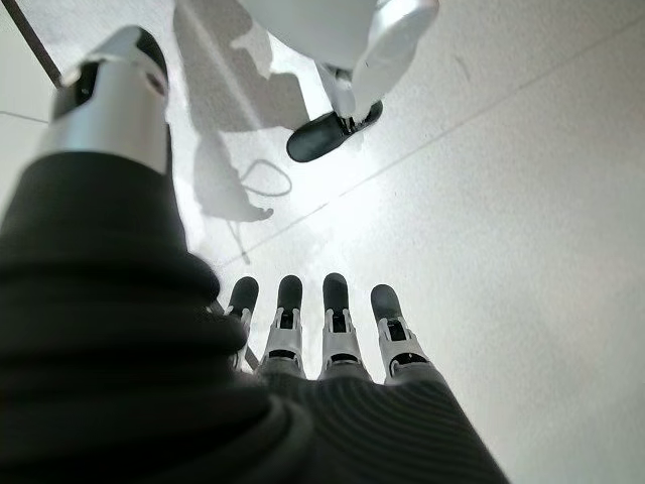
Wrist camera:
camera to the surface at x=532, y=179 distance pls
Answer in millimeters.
477mm
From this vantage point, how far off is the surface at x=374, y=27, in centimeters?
18.9cm
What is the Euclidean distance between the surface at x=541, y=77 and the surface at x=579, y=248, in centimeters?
28.2cm
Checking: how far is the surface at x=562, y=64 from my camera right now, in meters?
0.440m
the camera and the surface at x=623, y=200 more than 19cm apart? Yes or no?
yes
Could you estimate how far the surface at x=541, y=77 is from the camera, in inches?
17.6in
